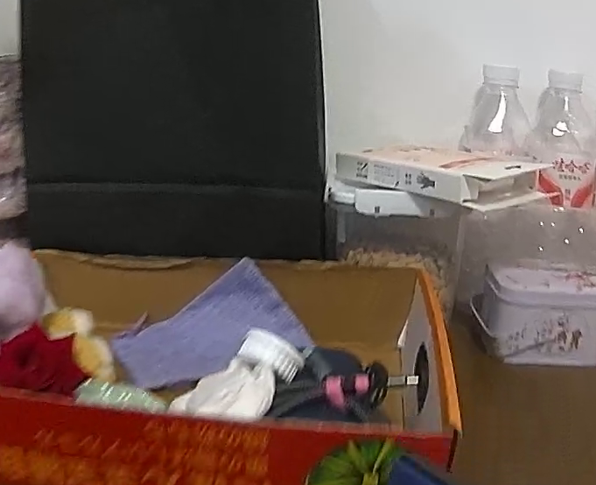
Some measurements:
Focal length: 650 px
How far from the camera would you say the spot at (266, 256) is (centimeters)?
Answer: Its depth is about 52.2 centimeters.
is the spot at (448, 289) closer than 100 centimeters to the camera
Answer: Yep.
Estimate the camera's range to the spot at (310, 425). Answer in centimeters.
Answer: Around 28.9 centimeters.
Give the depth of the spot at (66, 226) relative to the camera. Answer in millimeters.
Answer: Maybe 535 millimeters.
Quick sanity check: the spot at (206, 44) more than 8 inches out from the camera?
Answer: Yep.
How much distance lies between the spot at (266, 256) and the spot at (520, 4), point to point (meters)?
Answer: About 0.334 meters apart.
